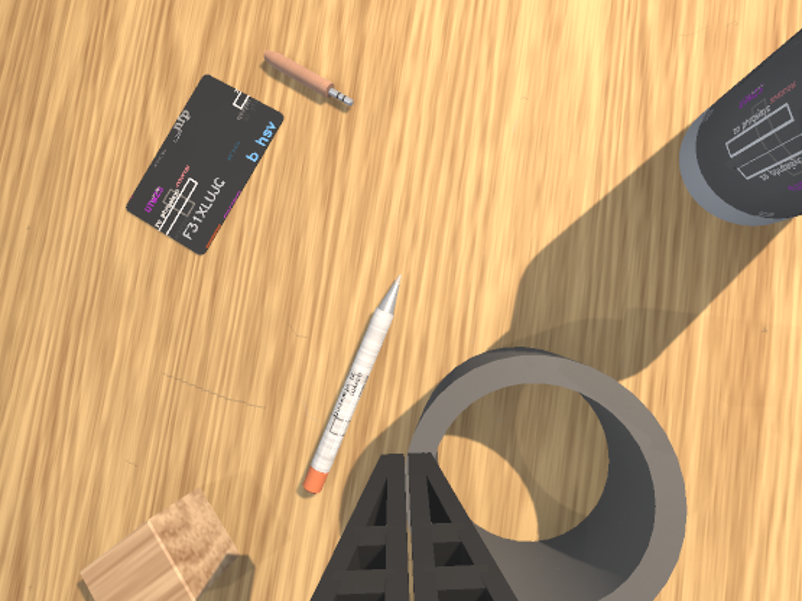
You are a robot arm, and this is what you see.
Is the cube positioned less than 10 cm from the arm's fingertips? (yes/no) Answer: No.
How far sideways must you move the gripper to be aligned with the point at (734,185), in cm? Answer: Right: 13.3 cm.
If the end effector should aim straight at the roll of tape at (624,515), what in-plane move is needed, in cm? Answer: Right: 8.6 cm, then down: 7.6 cm.
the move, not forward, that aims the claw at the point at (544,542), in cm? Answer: Right: 6.3 cm, then down: 10.9 cm.
